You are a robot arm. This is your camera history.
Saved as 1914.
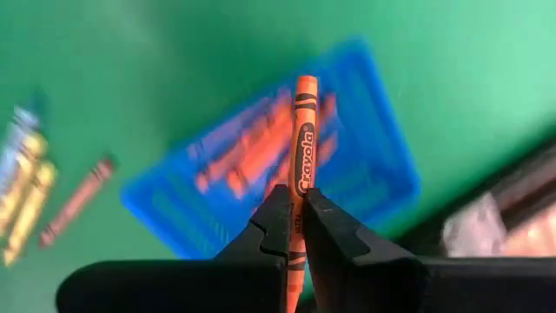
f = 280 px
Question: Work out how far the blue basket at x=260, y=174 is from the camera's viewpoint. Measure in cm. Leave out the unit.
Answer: 21.2

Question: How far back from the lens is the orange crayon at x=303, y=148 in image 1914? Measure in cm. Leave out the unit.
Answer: 10.3

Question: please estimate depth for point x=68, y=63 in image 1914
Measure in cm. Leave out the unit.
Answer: 17.2

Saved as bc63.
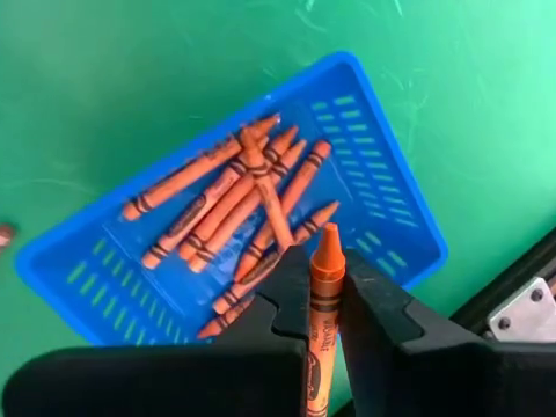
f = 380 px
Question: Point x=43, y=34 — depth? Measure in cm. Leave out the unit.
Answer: 17.7

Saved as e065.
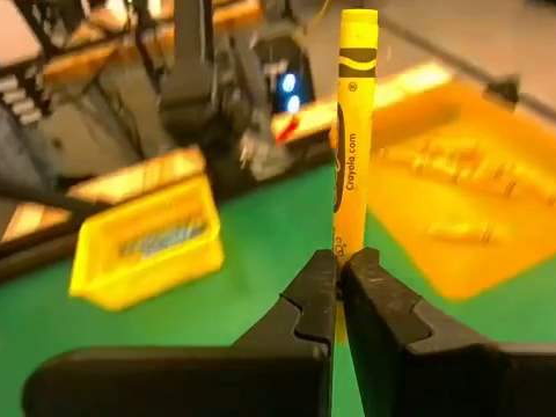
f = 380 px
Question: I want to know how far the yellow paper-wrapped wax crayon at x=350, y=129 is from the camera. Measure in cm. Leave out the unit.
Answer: 8.9

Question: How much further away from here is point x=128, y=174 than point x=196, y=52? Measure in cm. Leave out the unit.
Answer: 18.5

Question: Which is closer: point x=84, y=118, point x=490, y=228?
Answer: point x=490, y=228

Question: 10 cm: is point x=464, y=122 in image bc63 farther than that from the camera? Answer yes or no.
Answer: Yes

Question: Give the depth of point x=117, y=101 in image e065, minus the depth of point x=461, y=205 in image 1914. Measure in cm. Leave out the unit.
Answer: 120.8

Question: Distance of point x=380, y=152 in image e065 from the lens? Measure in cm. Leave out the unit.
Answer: 49.3

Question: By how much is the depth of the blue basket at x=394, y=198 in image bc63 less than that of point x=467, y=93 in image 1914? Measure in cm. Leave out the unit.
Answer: 4.1

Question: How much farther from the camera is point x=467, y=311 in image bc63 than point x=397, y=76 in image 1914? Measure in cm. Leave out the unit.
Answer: 4.3

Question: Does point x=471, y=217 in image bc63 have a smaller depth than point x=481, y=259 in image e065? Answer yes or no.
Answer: Yes

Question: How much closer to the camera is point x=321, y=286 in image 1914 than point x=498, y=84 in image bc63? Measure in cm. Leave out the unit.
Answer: 14.5

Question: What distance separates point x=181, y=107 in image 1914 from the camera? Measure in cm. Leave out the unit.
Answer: 19.4

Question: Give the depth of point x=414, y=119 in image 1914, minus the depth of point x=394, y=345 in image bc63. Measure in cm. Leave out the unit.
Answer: 16.6

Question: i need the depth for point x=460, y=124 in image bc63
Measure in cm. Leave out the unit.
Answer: 22.7

